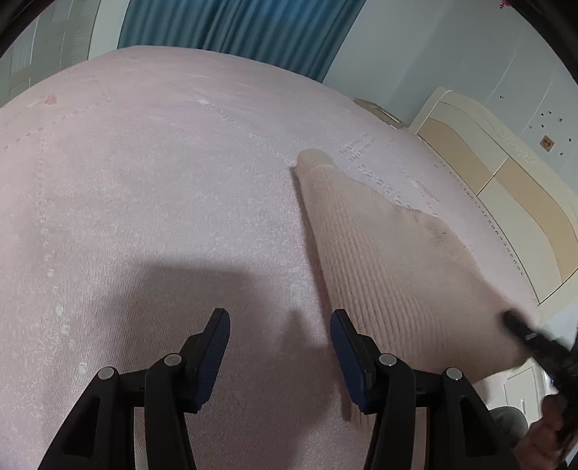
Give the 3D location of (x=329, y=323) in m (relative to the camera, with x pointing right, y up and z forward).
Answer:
(0.033, -0.071, 0.181)

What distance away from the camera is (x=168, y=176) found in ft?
0.73

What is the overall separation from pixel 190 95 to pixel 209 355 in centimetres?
51.6

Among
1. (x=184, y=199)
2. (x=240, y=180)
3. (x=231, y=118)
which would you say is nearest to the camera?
(x=184, y=199)

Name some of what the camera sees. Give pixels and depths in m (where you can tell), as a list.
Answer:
- sweater [391,263]
- cream headboard [514,186]
- bare bedspread [129,178]: 0.199 m

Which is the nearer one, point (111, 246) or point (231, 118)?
point (111, 246)

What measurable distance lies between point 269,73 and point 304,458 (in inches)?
49.09

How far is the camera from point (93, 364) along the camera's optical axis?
92 millimetres

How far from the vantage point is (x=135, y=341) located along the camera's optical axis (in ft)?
0.38

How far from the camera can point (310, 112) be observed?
0.63 meters

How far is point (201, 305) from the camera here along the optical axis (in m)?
0.15

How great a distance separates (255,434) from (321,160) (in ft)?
1.02

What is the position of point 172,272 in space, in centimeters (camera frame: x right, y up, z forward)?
(-8.4, -2.6, 15.7)

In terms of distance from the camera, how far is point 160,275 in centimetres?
15.1

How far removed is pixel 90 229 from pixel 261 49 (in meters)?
2.11

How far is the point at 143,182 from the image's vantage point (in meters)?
0.20

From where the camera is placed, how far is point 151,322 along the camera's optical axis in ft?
0.42

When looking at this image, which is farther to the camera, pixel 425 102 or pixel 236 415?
pixel 425 102
